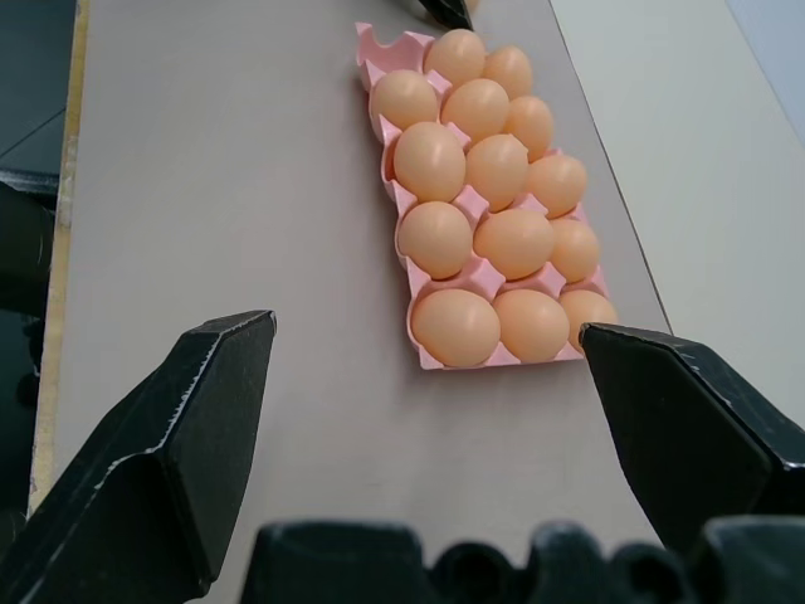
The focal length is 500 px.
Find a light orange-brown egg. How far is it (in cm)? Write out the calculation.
Location: (429, 154)
Opposite edges: (394, 161), (464, 161)
Size in the image = 464 - 394 = 70 px
True size: about 3.8 cm
Distance = focal length * true size / size in the image = 500 * 3.8 / 70 = 27.1 cm
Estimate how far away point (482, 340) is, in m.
0.23
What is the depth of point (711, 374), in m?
0.07
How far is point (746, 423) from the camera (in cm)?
6.0
